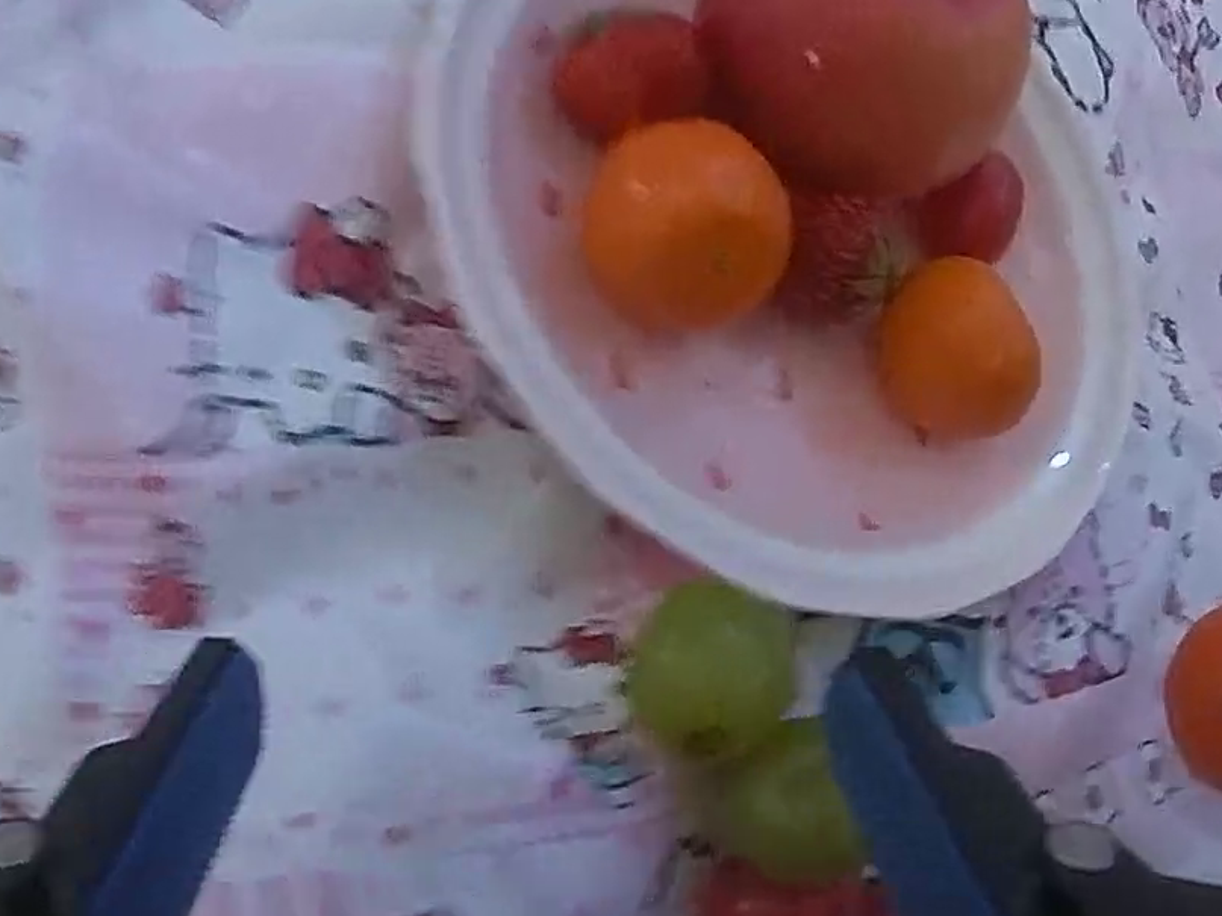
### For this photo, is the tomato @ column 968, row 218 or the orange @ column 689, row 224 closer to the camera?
orange

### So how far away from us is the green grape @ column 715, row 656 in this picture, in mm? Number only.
153

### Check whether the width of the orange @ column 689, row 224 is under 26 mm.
No.

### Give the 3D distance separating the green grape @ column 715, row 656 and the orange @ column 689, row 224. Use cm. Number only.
8.0

